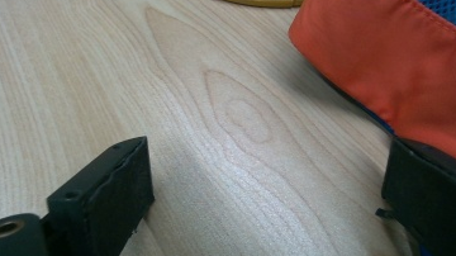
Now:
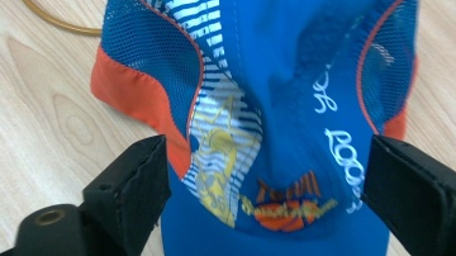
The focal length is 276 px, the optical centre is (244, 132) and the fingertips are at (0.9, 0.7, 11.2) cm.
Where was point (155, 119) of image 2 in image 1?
[390, 96]
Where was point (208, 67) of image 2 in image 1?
out of view
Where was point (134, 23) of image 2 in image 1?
out of view
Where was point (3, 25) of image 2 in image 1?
out of view
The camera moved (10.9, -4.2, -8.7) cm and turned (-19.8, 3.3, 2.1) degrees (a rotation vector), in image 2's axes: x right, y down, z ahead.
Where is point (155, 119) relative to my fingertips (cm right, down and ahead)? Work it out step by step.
In image 1: (390, 96)
Lens distortion: small
Without the rotation = (390, 96) rotated by (19.8, -3.3, -2.1) degrees = (382, -13)
Disparity in x = 382 - 155 = 227 px
Pixels from centre = 382 - 244 = 138 px
Depth = (focal length · move right - pixels from centre · move ahead) / disparity = (276 · 10.9 - 138 · (-8.7)) / 227 = (3008.4 - (-1200.6)) / 227 = 4209 / 227 = 18.5 cm
Right of the camera = (x - centre x) · depth / focal length = (155 - 244) · 18.5 / 276 = -6.0 cm
Down from the camera = (y - centre y) · depth / focal length = (119 - 132) · 18.5 / 276 = -0.9 cm
Offset = (right, down, depth) - fingertips = (-6.0, -0.9, 18.5) - (0.9, 0.7, 11.2) = (-6.9, -1.6, 7.3) cm
If I closed now, would that point be between the fingertips? no
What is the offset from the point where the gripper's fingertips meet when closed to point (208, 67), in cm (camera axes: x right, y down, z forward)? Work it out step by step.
In image 1: out of view, so can't triangulate
Estimated depth ≈ 11.9 cm
Right of the camera = (x - centre x) · depth / focal length = (208 - 244) · 11.9 / 276 = -1.6 cm
Down from the camera = (y - centre y) · depth / focal length = (67 - 132) · 11.9 / 276 = -2.8 cm
Offset = (right, down, depth) - fingertips = (-1.6, -2.8, 11.9) - (0.9, 0.7, 11.2) = (-2.5, -3.5, 0.7) cm
If I closed now, would that point be between the fingertips? no
